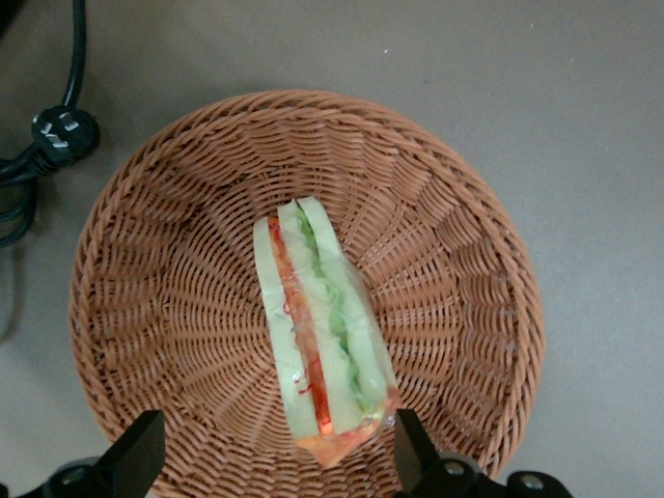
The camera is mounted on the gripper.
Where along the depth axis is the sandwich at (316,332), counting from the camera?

18.8 centimetres

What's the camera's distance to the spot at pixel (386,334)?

26.9 centimetres

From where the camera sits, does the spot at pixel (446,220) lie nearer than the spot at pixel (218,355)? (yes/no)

yes

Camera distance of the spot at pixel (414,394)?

27.5 centimetres

